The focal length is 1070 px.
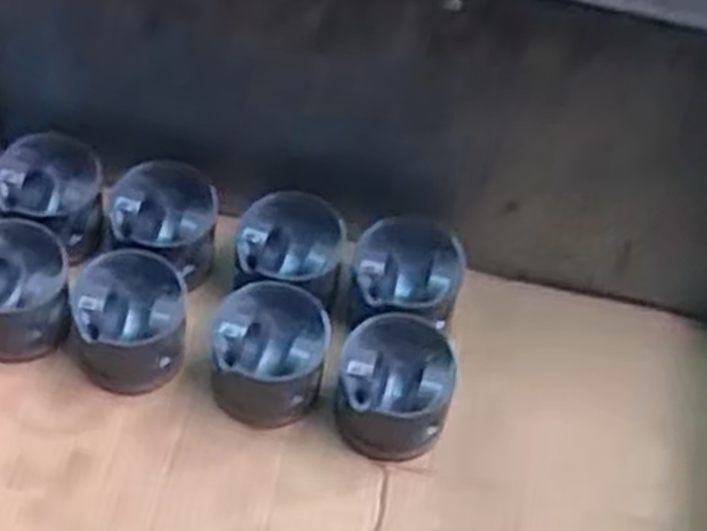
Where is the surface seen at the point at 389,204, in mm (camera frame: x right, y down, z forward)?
(29, -51, 910)

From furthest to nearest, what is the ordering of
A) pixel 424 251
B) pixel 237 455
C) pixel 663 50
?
1. pixel 424 251
2. pixel 237 455
3. pixel 663 50

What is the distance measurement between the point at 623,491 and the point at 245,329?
1.053ft

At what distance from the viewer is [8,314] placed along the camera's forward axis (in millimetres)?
813

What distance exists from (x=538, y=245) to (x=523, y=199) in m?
0.060

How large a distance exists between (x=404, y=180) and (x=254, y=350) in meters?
0.187

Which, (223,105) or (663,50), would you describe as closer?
(663,50)

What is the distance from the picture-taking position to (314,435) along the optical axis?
833 mm

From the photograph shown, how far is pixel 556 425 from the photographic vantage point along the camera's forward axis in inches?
34.46

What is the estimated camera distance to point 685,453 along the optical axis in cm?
87.1

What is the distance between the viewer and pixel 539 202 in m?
0.863

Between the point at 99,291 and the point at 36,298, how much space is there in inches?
2.05

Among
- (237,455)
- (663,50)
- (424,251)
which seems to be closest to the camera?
(663,50)

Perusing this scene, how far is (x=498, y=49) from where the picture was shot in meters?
0.756

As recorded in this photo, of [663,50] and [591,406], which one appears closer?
[663,50]

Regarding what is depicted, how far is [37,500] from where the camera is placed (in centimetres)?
78.2

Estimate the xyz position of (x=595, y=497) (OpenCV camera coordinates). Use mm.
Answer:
(187, 181, 843)

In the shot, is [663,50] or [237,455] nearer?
[663,50]

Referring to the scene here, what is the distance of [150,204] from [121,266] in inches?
3.24

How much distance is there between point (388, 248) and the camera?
0.903 m

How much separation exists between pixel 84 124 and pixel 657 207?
469 millimetres

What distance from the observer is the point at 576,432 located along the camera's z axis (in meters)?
0.873

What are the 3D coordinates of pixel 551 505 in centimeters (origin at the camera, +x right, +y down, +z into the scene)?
(15.2, 18.5, 83.5)
